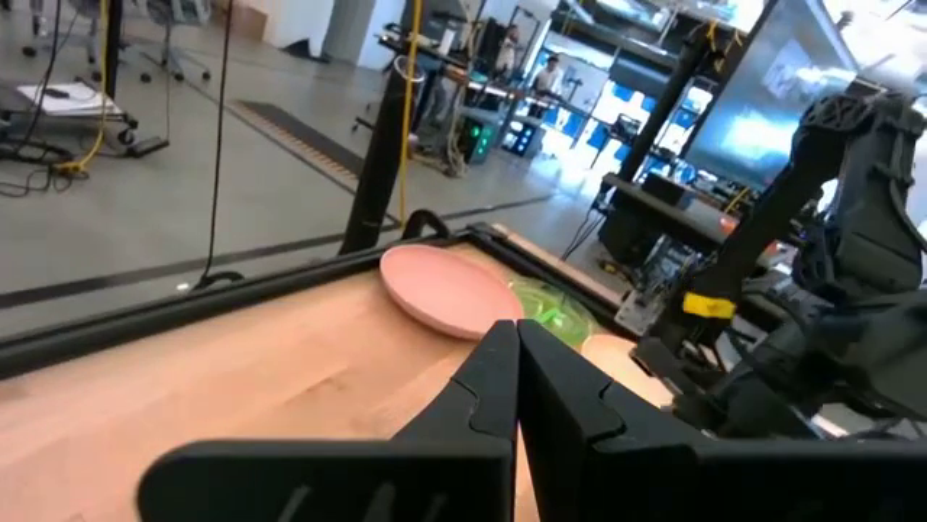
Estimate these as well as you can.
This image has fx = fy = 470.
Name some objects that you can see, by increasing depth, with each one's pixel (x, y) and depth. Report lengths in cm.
pink plate: [443, 290]; 63.0 cm
green bowl: [559, 313]; 70.5 cm
large monitor: [795, 55]; 110.4 cm
white paper: [83, 100]; 230.2 cm
computer tower: [475, 137]; 491.4 cm
computer tower: [519, 139]; 547.7 cm

